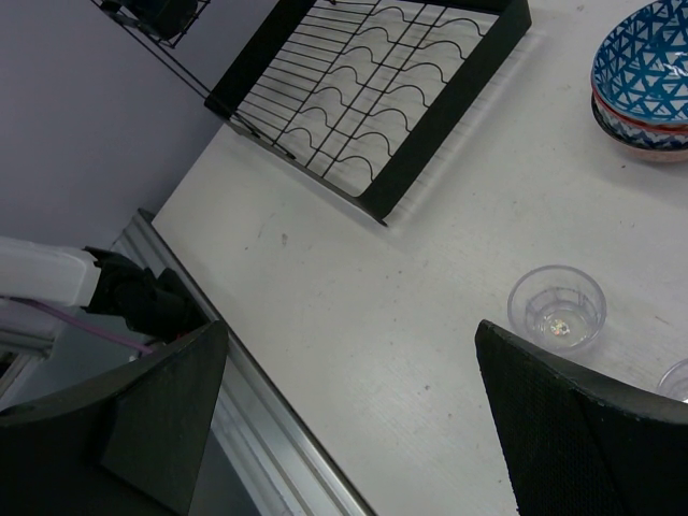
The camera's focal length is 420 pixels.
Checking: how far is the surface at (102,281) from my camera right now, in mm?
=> 472 mm
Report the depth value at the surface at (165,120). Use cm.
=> 73.1 cm
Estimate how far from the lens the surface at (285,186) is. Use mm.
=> 600 mm
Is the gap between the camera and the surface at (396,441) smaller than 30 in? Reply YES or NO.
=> YES
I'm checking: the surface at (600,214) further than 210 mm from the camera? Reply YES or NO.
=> YES
